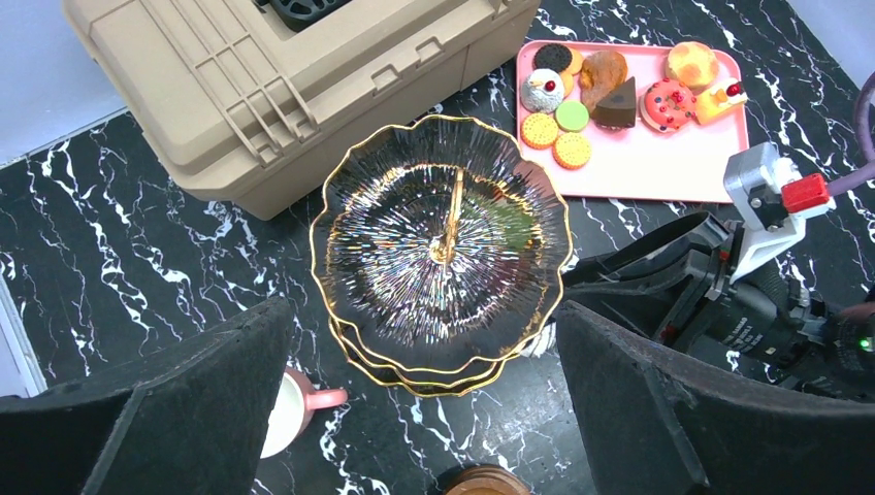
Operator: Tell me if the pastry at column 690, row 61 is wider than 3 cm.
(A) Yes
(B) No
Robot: (A)
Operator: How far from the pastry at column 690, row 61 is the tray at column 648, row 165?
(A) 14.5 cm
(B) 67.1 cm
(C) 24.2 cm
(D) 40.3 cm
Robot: (A)
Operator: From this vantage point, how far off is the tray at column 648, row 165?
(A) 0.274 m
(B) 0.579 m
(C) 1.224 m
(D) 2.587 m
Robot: (B)
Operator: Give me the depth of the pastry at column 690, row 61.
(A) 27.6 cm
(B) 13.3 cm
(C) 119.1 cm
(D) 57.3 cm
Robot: (D)
